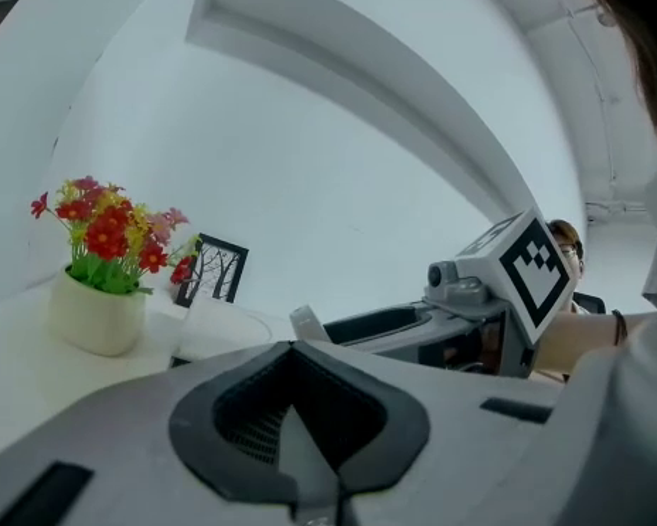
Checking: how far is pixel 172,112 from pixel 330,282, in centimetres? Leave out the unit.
55.4
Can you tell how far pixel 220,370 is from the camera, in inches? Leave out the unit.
3.0
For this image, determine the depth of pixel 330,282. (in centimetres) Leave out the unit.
55.7
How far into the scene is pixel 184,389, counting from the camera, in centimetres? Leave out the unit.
5.9
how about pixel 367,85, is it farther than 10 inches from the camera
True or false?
True.
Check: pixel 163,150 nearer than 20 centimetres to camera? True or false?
False.
